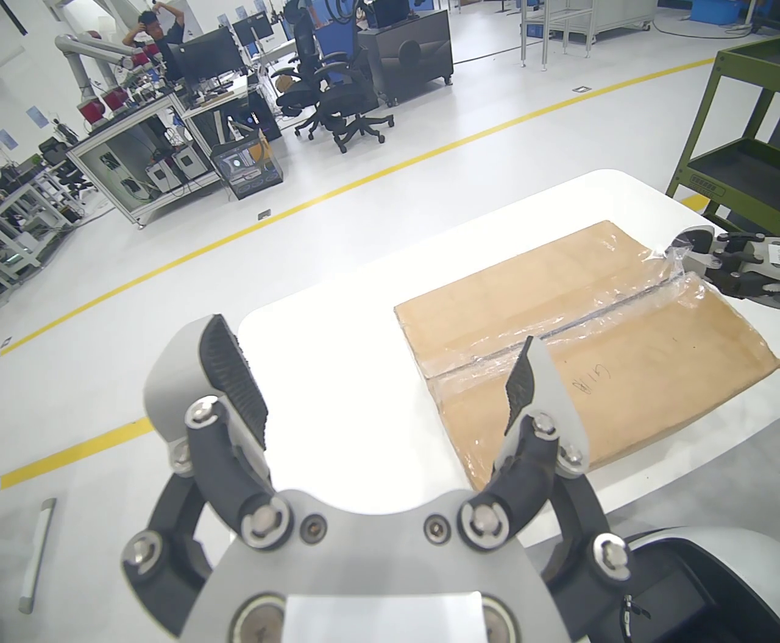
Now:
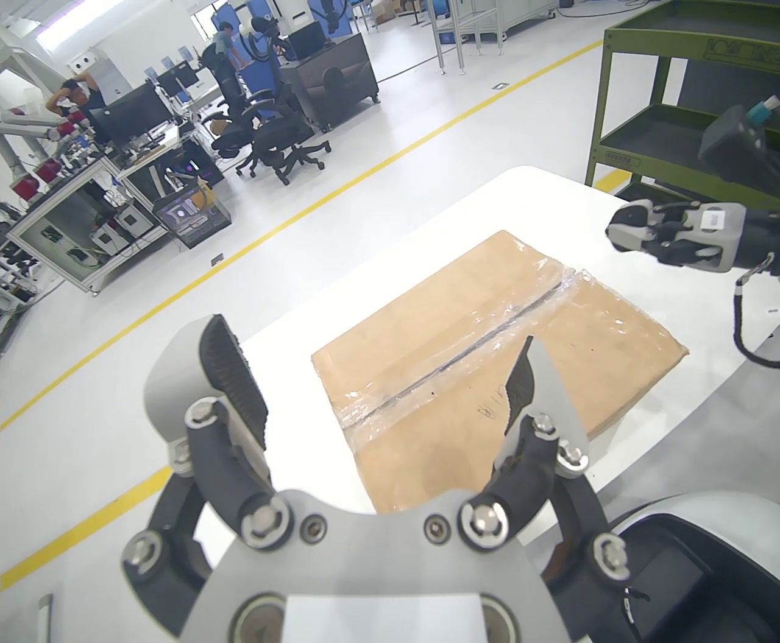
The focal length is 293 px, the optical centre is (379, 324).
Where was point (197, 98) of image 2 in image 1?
[268, 52]
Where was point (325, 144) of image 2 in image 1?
[389, 117]
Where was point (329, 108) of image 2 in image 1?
[399, 82]
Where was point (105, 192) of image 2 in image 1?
[166, 129]
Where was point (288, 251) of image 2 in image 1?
[336, 218]
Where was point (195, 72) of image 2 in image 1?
[270, 24]
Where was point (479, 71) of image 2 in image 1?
[561, 70]
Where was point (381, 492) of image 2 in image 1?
[465, 442]
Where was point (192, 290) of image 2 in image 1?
[236, 240]
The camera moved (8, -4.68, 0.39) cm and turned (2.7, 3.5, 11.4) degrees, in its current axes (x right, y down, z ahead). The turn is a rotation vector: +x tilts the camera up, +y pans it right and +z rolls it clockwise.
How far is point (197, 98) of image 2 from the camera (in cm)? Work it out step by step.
Match in image 1: (268, 52)
Lens distortion: too large to triangulate
Estimated depth ≈ 398.3 cm
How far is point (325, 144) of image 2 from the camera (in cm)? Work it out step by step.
Match in image 1: (389, 117)
Lens distortion: small
With the camera's turn undone = (389, 117) rotated by (-2.7, -3.5, -11.4) degrees = (333, 140)
Parallax in x = 333 - 325 = 8 px, too small to triangulate
Estimated depth ≈ 279.4 cm
